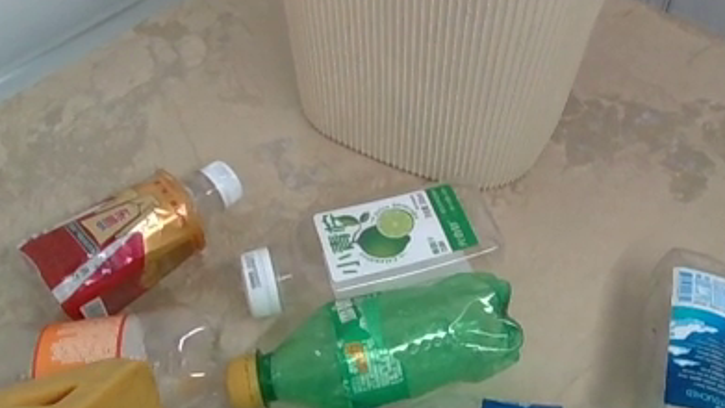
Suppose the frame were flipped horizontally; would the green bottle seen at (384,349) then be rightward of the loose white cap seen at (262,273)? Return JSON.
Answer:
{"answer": "no"}
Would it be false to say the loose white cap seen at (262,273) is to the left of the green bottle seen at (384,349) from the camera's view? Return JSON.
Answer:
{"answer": "no"}
